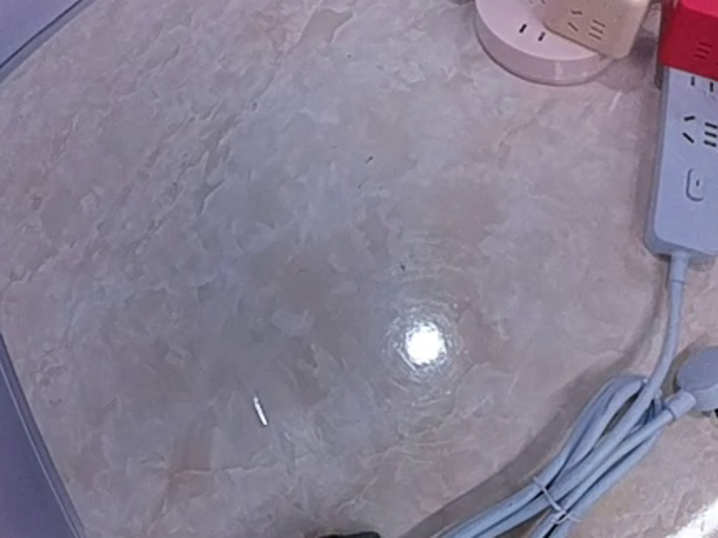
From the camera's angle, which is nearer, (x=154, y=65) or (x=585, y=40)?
(x=585, y=40)

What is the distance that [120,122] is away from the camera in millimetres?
413

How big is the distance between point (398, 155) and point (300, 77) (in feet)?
0.309

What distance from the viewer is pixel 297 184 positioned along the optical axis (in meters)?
0.368

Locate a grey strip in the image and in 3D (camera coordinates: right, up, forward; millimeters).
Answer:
[693,159], at (191, 65, 296)

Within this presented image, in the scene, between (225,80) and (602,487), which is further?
(225,80)

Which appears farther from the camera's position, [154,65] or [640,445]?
[154,65]

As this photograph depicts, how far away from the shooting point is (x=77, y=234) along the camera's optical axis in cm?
39.5

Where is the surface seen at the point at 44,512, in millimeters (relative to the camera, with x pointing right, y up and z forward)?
(-235, -178, 368)

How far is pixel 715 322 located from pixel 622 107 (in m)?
0.145

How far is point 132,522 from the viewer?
1.092ft

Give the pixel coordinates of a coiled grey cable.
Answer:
(568,475)

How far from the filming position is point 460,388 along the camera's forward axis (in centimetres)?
31.7

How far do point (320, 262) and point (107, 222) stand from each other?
6.43 inches

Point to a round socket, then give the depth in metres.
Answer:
[527,34], 0.334 metres

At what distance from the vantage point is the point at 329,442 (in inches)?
12.73

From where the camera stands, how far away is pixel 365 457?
0.317 meters

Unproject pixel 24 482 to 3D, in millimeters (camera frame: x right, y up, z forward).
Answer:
(-251, -156, 371)

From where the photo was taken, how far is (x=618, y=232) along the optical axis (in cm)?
32.2

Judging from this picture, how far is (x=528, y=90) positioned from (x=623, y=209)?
0.097 m
